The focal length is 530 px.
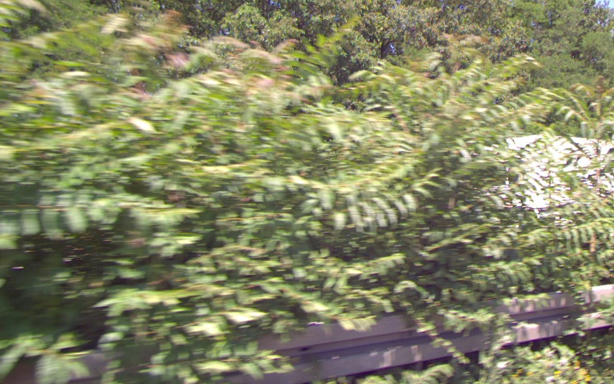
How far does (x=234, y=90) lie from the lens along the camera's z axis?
256cm

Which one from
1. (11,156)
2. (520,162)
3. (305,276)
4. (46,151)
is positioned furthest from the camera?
(520,162)

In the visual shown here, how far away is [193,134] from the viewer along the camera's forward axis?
8.39ft

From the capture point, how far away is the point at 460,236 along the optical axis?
10.2 feet

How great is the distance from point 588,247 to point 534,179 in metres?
1.39

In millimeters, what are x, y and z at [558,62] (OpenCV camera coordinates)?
(21075, -10494, 41950)

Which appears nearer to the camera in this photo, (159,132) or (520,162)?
(159,132)

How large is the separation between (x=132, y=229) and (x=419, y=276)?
5.03 ft

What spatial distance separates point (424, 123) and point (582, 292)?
1.74 metres

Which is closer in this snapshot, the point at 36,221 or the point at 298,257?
the point at 36,221

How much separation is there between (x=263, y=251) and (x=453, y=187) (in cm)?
119

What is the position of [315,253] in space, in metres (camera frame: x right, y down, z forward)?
(0.05, 0.29, 2.64)

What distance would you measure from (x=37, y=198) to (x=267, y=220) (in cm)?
92

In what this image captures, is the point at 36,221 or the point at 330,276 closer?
the point at 36,221

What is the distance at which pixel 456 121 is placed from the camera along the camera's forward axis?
2658 millimetres

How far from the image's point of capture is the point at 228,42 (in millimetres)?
2592

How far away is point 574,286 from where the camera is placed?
3.40 metres

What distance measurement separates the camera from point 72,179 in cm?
230

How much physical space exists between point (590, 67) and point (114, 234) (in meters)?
53.9

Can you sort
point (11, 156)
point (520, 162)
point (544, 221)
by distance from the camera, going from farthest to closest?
point (544, 221), point (520, 162), point (11, 156)

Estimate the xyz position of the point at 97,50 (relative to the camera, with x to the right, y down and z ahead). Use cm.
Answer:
(-84, -55, 225)

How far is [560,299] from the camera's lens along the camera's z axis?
3.48 m

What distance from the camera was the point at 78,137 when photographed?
83.0 inches
